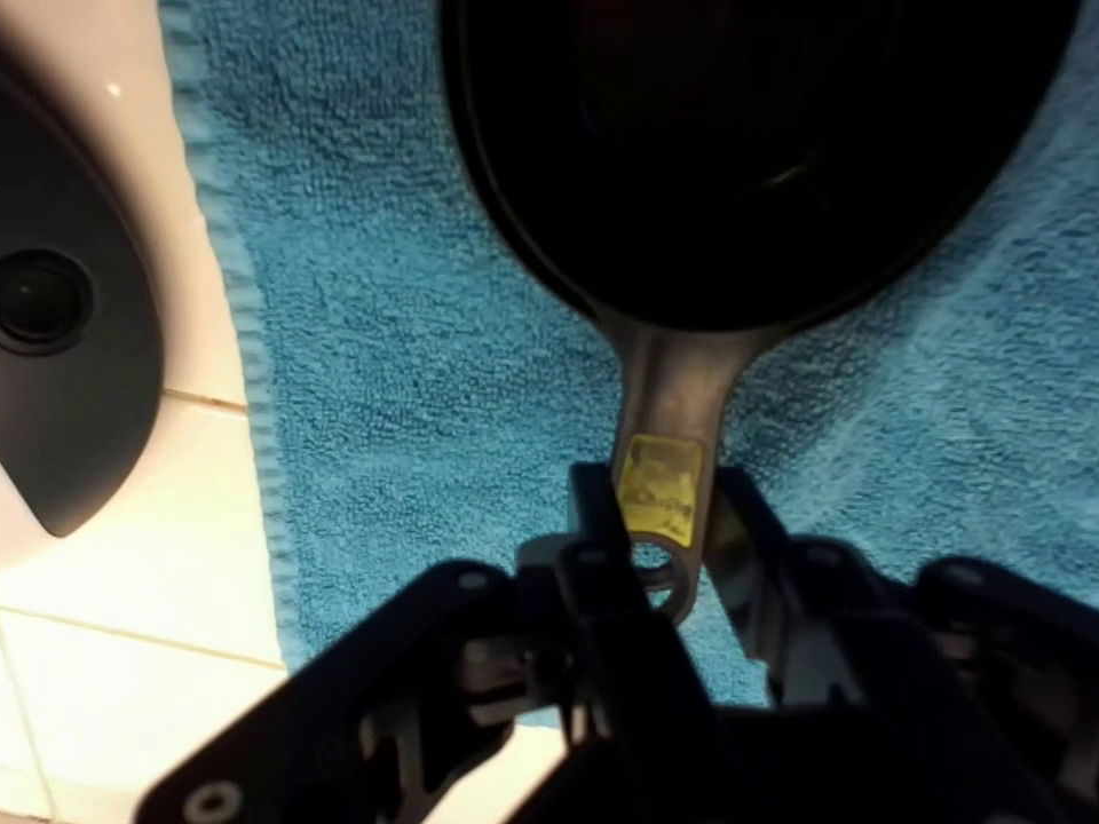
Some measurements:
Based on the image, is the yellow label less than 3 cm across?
Yes
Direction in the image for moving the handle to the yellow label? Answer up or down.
Down
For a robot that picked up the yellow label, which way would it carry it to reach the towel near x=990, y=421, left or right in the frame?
Right
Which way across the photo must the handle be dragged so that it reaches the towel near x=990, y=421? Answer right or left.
Right
